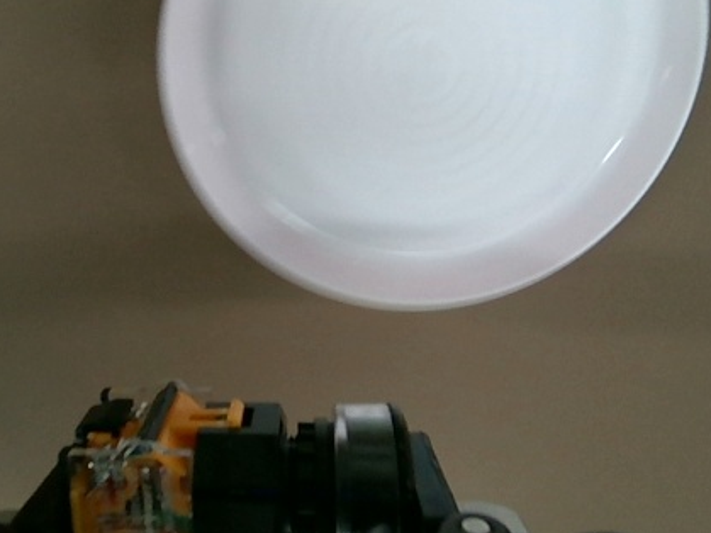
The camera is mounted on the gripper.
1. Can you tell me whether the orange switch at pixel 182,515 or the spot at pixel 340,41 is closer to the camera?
the orange switch at pixel 182,515
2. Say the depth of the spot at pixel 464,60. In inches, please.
9.4 inches
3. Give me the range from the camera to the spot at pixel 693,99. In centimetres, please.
22.8 centimetres
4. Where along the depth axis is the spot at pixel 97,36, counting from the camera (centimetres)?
23.3 centimetres
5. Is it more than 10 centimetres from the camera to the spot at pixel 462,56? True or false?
true
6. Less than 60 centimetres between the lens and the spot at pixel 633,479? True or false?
true
